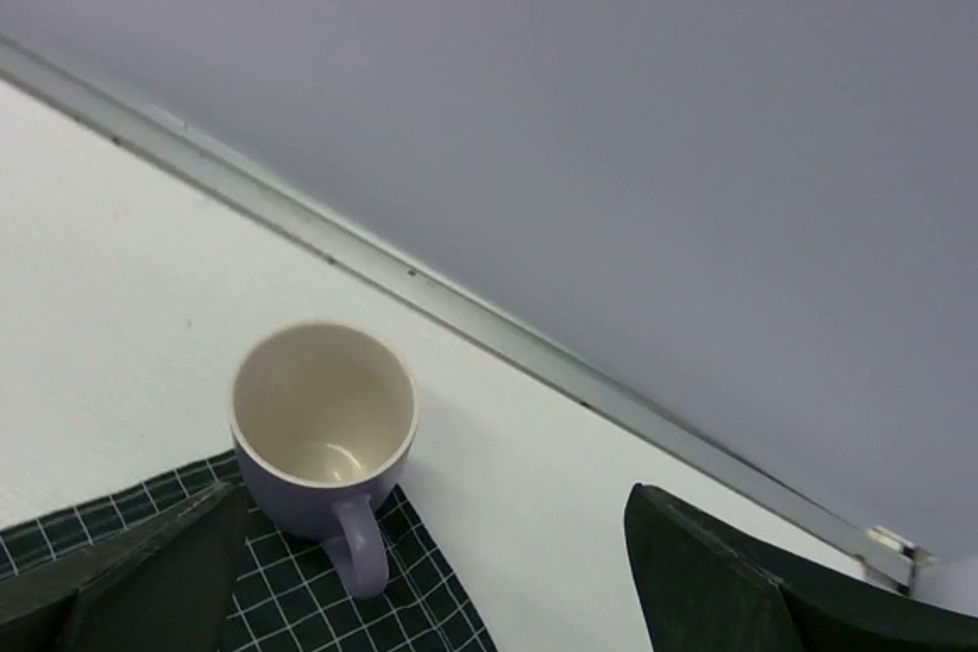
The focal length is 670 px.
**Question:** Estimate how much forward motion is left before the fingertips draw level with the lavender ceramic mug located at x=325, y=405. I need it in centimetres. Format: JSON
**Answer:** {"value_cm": 13.5}

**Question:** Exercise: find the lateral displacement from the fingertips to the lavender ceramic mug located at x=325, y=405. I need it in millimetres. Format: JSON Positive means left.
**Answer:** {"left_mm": 53}

